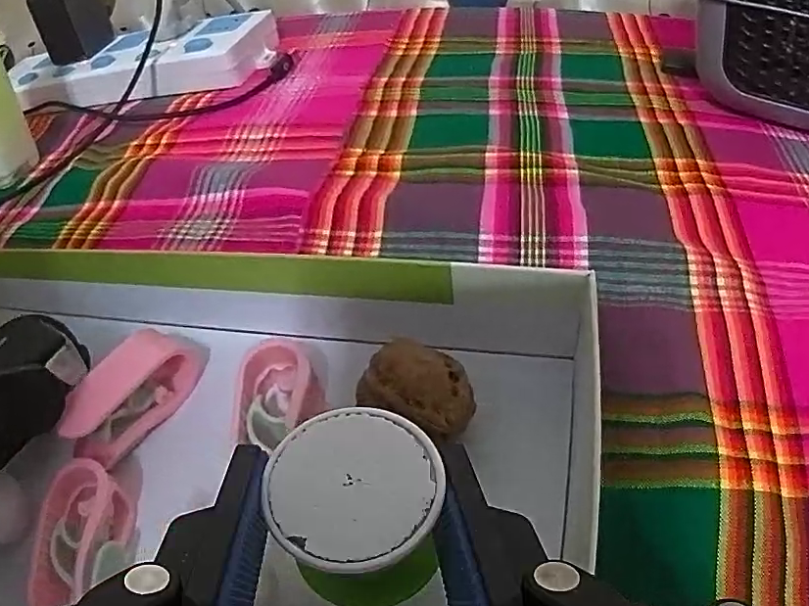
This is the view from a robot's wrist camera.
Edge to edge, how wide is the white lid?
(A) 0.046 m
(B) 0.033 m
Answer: (B) 0.033 m
